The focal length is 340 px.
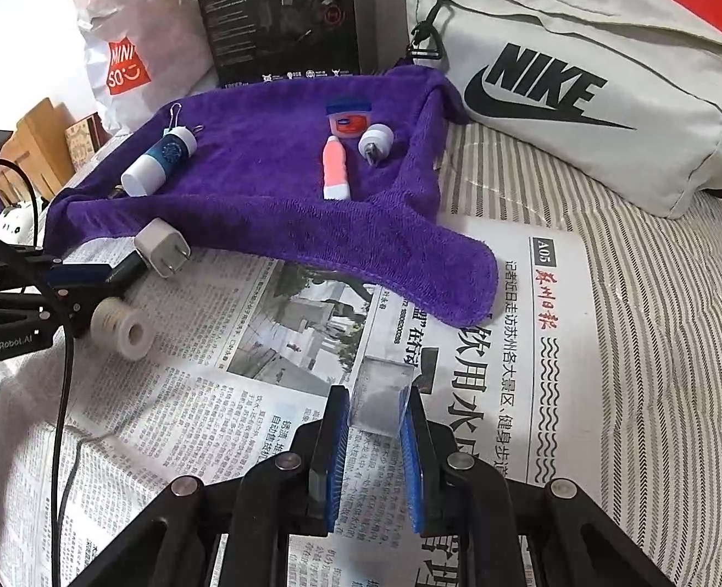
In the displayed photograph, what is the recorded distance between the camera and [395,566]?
8.8 cm

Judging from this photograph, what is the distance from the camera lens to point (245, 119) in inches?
12.63

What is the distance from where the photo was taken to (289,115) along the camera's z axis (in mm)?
307

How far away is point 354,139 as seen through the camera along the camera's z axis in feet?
0.850

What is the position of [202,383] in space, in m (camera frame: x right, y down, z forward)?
(-0.079, 0.044, 0.149)

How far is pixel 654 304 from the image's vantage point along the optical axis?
14.9 centimetres

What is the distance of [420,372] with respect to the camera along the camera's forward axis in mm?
143

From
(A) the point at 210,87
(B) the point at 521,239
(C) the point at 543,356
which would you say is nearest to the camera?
(C) the point at 543,356

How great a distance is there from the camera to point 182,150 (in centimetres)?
26.1

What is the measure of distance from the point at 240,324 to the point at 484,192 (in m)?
0.178

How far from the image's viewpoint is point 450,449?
0.081 meters

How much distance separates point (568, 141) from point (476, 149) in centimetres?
7.9

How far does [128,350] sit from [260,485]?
0.443ft

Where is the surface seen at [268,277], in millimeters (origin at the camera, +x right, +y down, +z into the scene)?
(-52, -9, 185)

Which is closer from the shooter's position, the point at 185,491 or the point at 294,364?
the point at 185,491

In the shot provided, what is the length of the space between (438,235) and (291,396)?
96 millimetres

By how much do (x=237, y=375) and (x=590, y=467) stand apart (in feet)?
0.549

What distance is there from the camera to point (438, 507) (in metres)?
0.061

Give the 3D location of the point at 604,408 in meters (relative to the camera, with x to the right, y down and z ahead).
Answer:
(0.113, 0.052, 0.120)

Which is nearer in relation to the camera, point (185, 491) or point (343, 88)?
point (185, 491)

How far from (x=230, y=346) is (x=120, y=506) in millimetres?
104

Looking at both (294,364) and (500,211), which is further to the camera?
(500,211)

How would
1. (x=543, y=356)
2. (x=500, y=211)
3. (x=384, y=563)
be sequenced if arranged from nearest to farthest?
1. (x=384, y=563)
2. (x=543, y=356)
3. (x=500, y=211)
